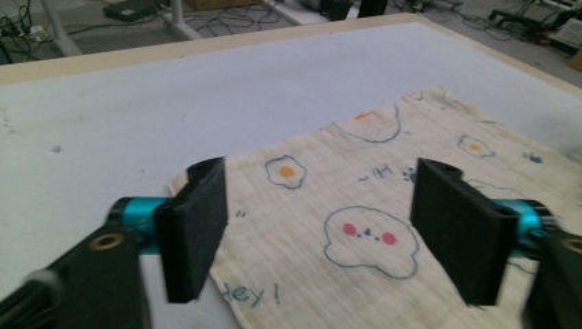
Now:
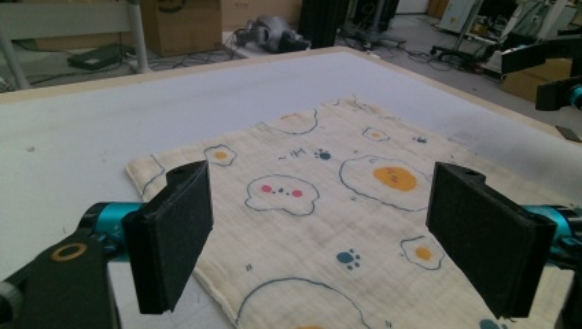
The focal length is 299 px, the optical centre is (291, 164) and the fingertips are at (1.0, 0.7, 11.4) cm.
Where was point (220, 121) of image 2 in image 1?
[281, 118]
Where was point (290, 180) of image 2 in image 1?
[377, 216]
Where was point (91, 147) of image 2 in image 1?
[126, 149]
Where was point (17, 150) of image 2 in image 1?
[41, 149]
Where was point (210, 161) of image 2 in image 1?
[274, 179]
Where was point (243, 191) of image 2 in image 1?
[320, 231]
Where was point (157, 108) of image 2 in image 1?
[203, 95]
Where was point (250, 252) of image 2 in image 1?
out of view
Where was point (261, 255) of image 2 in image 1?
out of view
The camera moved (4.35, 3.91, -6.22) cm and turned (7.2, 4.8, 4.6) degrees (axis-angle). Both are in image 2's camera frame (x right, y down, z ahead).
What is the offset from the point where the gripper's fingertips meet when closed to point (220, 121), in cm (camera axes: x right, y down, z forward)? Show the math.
Match in image 1: (281, 118)
Lens distortion: small
Corrected for the turn = (281, 118) rotated by (-7.2, -4.8, -4.6) degrees = (254, 158)
Parallax in y = 158 - 121 = 37 px
Pixels from centre = 158 - 164 = -6 px
Depth = (focal length * move down - pixels from centre * move ahead) / parallax = (299 * 3.91 - (-6) * (-6.22)) / 37 = (1169.09 - 37.32) / 37 = 1131.77 / 37 = 30.6 cm
Right of the camera = (x - centre x) * depth / focal length = (220 - 291) * 30.6 / 299 = -7.3 cm
Down from the camera = (y - centre y) * depth / focal length = (121 - 164) * 30.6 / 299 = -4.4 cm
Offset = (right, down, depth) - fingertips = (-7.3, -4.4, 30.6) - (1.0, 0.7, 11.4) = (-8.3, -5.1, 19.2) cm
Would the fingertips close on that exact spot? no
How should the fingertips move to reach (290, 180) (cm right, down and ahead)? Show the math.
Match in image 1: (377, 216)
Lens distortion: small
Corrected for the turn = (377, 216) rotated by (-7.2, -4.8, -4.6) degrees = (358, 248)
Parallax in x = 358 - 290 = 68 px
Pixels from centre = 358 - 291 = 67 px
Depth = (focal length * move right - pixels from centre * move ahead) / parallax = (299 * 4.35 - 67 * (-6.22)) / 68 = (1300.65 - (-416.74)) / 68 = 1717.39 / 68 = 25.3 cm
Right of the camera = (x - centre x) * depth / focal length = (290 - 291) * 25.3 / 299 = -0.1 cm
Down from the camera = (y - centre y) * depth / focal length = (180 - 164) * 25.3 / 299 = 1.4 cm
Offset = (right, down, depth) - fingertips = (-0.1, 1.4, 25.3) - (1.0, 0.7, 11.4) = (-1.1, 0.7, 13.9) cm
Would the fingertips close on that exact spot? no
